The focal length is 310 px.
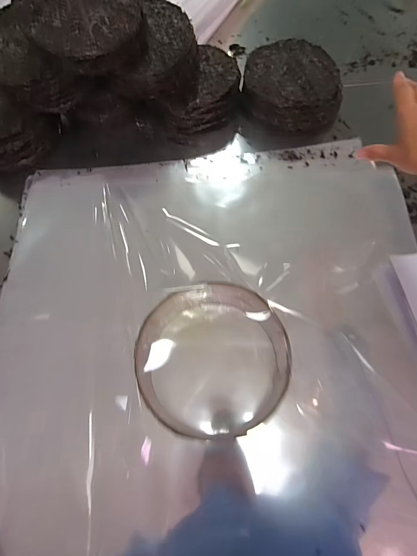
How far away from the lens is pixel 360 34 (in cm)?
81.2

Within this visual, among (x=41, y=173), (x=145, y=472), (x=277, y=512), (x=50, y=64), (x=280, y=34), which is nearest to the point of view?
(x=145, y=472)

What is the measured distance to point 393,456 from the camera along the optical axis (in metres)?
0.51

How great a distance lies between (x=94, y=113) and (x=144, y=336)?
52.3 centimetres

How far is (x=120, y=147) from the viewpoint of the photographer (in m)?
0.72

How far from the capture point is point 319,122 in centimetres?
66.2

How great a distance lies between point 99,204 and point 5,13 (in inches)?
16.76

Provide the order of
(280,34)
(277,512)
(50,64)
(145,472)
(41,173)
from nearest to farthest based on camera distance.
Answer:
1. (145,472)
2. (277,512)
3. (50,64)
4. (41,173)
5. (280,34)

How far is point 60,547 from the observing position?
45.2cm

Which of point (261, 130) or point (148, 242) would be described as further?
point (261, 130)

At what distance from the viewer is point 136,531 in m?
0.41

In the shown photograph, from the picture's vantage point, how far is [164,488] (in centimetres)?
42.8

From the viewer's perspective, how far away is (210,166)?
0.65 m

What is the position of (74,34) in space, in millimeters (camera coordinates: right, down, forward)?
(-214, -390, 502)

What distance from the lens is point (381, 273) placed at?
1.784 ft

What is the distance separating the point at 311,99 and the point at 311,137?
0.09 m

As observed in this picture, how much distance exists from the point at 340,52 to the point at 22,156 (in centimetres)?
78.4

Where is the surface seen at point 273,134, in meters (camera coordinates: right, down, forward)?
(0.141, -0.313, 0.679)

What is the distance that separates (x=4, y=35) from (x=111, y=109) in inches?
8.72

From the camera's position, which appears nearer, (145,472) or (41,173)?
(145,472)

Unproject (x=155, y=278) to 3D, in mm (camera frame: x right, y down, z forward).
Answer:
(-91, 2, 535)

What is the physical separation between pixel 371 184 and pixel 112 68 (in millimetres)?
531

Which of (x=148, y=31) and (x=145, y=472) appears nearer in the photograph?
(x=145, y=472)
